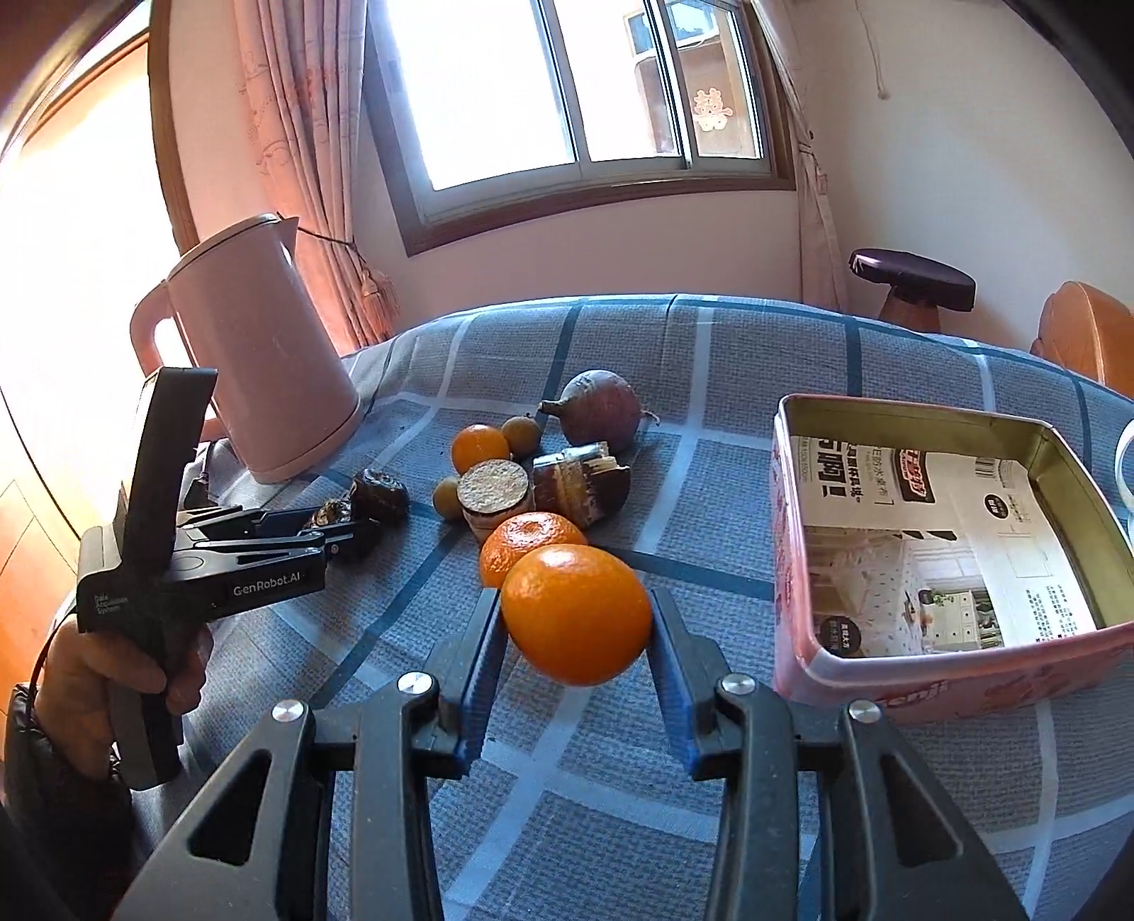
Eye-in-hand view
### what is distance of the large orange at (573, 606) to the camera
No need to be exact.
Approx. 0.10 m.

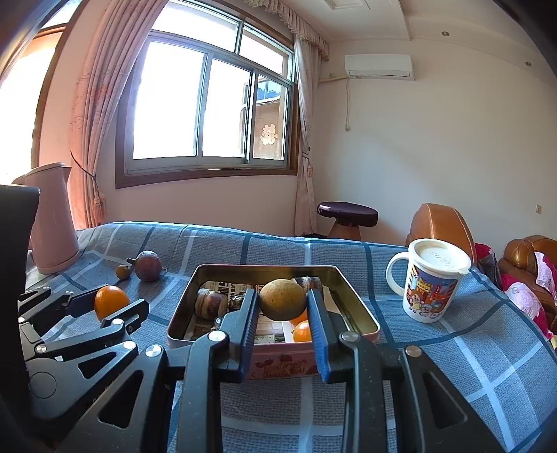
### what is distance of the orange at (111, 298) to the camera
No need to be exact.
Approx. 0.12 m.

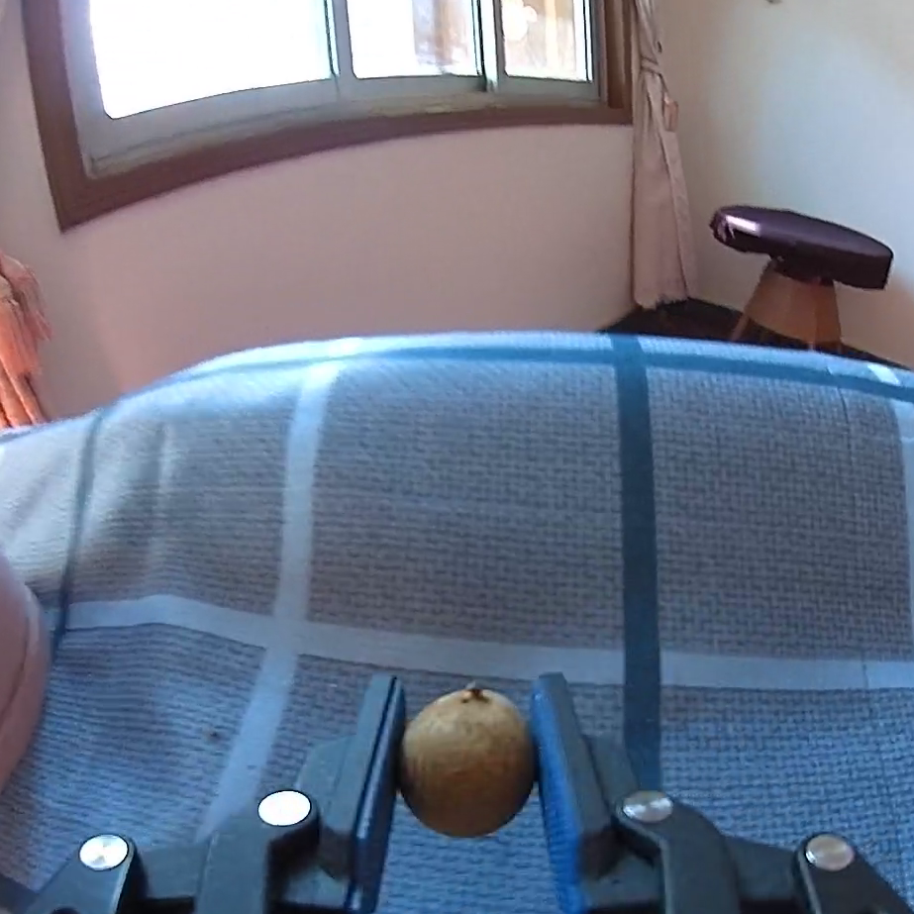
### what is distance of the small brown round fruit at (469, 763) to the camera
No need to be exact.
Approx. 0.10 m.

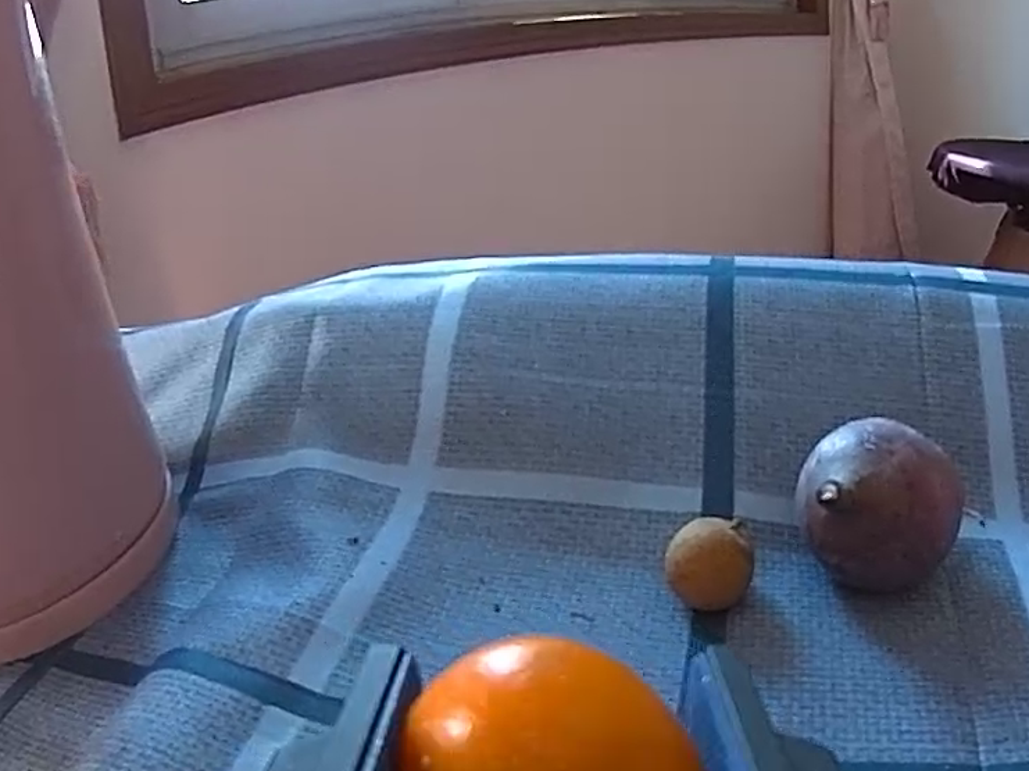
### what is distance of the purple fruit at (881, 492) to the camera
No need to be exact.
Approx. 0.22 m.

